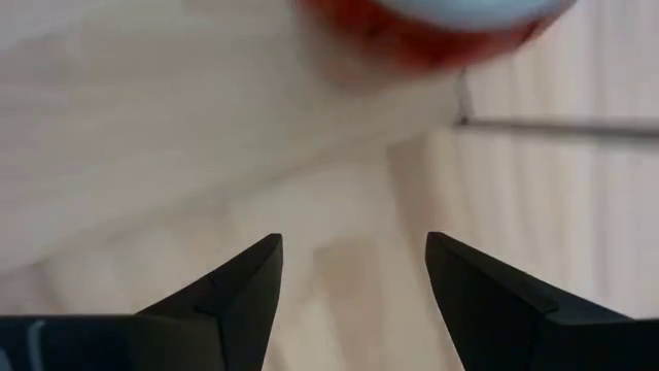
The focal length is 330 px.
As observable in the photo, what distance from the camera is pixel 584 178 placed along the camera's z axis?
235 millimetres

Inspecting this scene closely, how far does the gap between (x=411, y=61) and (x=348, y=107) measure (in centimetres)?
3.9

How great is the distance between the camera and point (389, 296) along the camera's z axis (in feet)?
0.82

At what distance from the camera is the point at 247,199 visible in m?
0.23

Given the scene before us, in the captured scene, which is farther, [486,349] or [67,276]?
[67,276]

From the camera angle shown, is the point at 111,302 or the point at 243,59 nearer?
the point at 243,59

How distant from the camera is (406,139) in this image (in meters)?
0.22

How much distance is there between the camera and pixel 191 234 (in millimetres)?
231

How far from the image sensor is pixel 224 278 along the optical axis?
7.3cm

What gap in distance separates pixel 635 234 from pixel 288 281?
0.856 ft

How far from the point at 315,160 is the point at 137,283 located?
0.16m

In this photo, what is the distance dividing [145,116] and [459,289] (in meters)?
0.16

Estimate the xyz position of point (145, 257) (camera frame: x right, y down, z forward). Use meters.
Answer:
(-0.127, 0.049, 0.232)

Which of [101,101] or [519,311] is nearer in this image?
[519,311]

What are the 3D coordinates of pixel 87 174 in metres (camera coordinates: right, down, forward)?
(-0.127, -0.006, 0.175)

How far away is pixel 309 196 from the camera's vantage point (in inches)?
8.99

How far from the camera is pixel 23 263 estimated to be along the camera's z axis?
18.4cm
